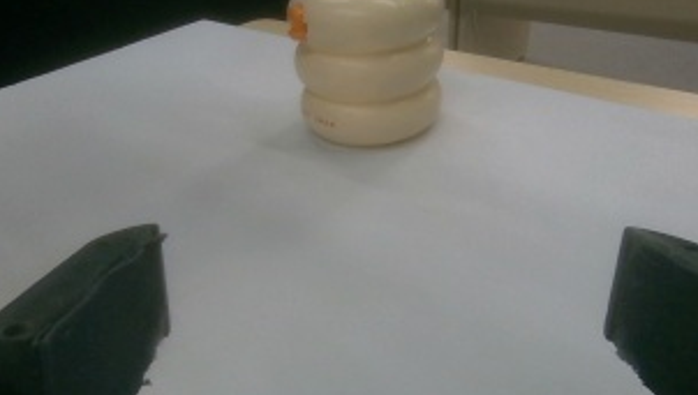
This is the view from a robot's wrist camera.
Between the surface at (449, 190) and the surface at (218, 116), the one lying at greater depth is the surface at (218, 116).
The surface at (518, 40) appears at a camera distance of 218 cm.
Between the surface at (347, 312) and the surface at (357, 15), the one closer to the camera is the surface at (347, 312).
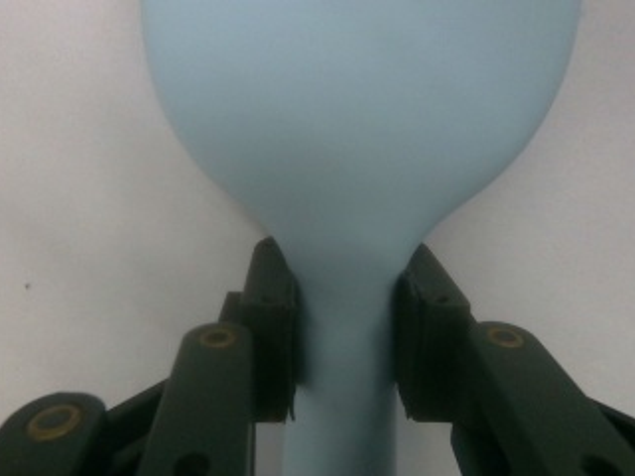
Between the surface at (100, 20) and the surface at (427, 379), the one lying at greater depth is the surface at (100, 20).
The surface at (546, 242) appears at a camera distance of 11 cm.
Between the surface at (516, 161) and the surface at (282, 352), the one closer to the camera is the surface at (282, 352).
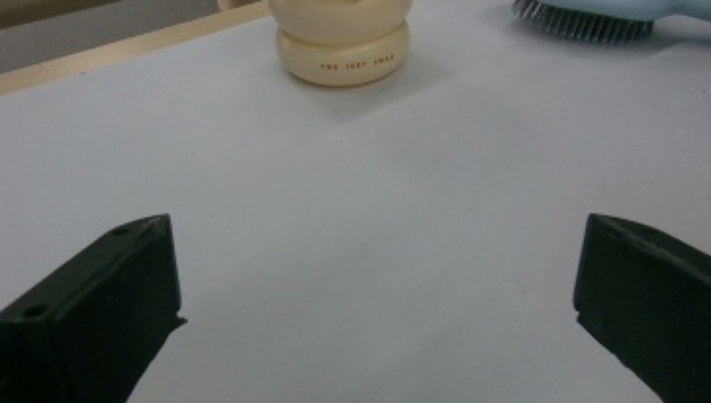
Between the surface at (463, 42) and the surface at (380, 184), the one lying at greater depth is the surface at (463, 42).
The surface at (210, 362) appears at a camera distance of 17 cm.
Between the surface at (124, 55) and the surface at (355, 110), the one closer to the camera is the surface at (355, 110).
